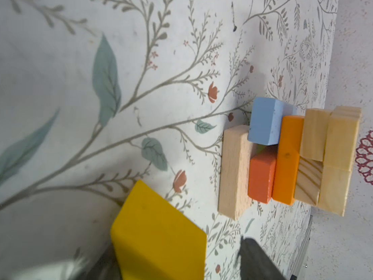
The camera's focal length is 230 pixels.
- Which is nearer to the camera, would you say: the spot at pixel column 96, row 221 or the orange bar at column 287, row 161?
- Should be the spot at pixel column 96, row 221.
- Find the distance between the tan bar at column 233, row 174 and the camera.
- Close to 158 mm.
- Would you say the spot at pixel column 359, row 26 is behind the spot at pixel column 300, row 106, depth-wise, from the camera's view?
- Yes.
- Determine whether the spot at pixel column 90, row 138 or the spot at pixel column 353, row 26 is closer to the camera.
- I'd say the spot at pixel column 90, row 138.
